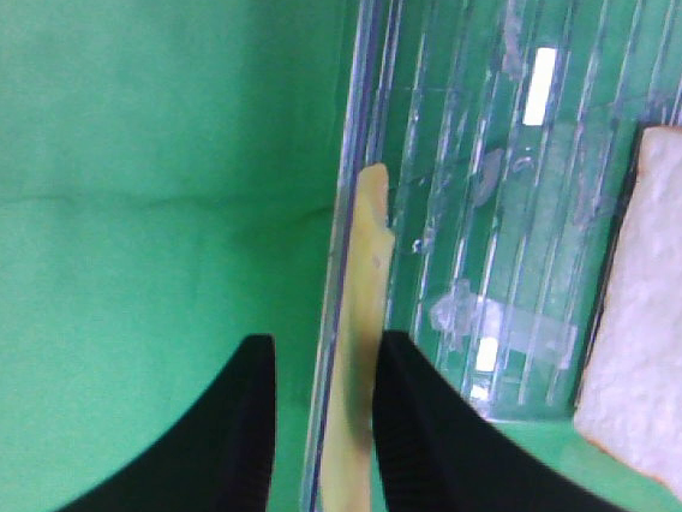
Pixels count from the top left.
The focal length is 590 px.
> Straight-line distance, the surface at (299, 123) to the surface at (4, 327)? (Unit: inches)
They're about 4.4 in apart.
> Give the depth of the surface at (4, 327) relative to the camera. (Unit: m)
The camera is 0.186 m from the surface at (4, 327).
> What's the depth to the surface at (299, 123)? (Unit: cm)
It's 18.0 cm away.
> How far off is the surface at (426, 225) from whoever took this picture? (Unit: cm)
About 19.6 cm.
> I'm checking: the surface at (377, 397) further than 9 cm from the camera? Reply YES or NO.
YES
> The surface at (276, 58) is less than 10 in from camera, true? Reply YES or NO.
YES
